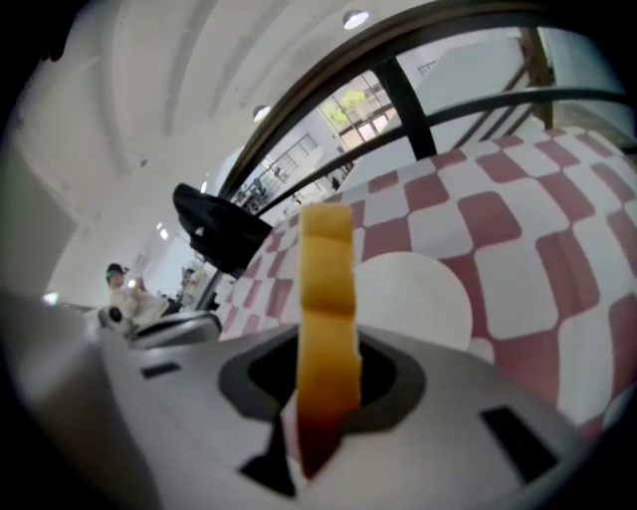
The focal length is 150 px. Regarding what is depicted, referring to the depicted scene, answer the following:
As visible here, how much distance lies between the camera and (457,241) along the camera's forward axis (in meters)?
0.135

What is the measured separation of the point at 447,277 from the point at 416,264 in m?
0.035

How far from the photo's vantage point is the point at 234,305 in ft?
1.294

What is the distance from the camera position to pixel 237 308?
37.2 cm

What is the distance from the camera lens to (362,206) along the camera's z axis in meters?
0.282

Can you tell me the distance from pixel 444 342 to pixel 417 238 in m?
0.124

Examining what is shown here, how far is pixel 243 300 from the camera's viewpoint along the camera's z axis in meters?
0.376

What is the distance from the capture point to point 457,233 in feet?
0.457

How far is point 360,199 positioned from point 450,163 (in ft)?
0.610

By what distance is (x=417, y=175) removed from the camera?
23.1cm

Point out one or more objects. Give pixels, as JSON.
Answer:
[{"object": "bread", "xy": [327, 298]}, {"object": "plate", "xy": [419, 298]}]

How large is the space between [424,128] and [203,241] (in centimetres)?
70.8

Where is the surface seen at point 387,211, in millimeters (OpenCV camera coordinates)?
(109, -66, 232)

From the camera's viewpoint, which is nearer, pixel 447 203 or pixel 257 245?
pixel 447 203

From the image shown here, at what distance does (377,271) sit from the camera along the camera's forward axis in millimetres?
172

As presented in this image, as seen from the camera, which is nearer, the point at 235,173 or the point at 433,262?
the point at 433,262

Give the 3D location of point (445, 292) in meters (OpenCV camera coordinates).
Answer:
(0.113, 0.037, 0.112)

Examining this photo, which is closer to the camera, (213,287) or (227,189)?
(227,189)
